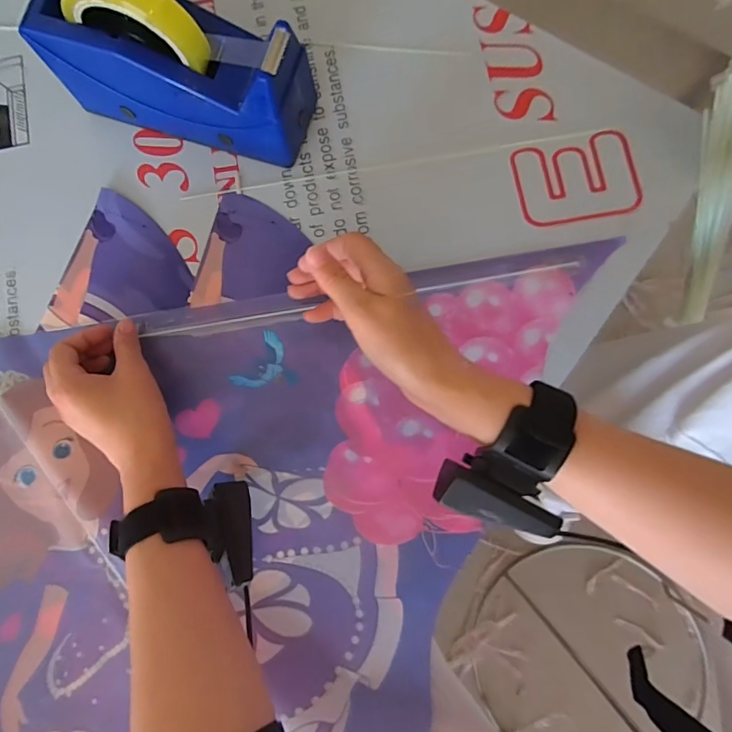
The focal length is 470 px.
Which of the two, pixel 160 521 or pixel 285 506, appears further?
pixel 285 506

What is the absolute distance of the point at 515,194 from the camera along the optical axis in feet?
1.282

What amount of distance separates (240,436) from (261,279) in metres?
0.131

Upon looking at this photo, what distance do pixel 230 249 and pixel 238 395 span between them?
0.125m

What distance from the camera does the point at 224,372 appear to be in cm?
37.8

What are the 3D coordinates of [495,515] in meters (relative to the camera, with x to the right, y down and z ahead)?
(0.076, 0.088, 0.299)

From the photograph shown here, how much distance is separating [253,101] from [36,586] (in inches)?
16.41

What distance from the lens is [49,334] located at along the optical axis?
380 mm

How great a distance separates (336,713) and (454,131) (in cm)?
45.3

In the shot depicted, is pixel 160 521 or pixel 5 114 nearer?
pixel 160 521

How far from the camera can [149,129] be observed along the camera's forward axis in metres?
0.392

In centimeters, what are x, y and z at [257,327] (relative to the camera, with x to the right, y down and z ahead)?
(-9.2, -3.3, 38.4)

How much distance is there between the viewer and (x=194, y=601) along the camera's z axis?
264 millimetres

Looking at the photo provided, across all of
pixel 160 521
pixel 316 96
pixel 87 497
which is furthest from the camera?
pixel 316 96

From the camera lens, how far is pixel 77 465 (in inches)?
14.38

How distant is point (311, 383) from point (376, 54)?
0.293 m

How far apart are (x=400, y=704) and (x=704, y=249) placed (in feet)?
1.608

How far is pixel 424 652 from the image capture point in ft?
1.203

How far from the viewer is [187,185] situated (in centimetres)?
39.2

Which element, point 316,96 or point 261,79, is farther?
point 316,96

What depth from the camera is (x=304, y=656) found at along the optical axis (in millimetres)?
361

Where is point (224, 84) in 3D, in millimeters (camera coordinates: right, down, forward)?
(-105, -209, 324)

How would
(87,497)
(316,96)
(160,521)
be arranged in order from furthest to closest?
(316,96) > (87,497) > (160,521)
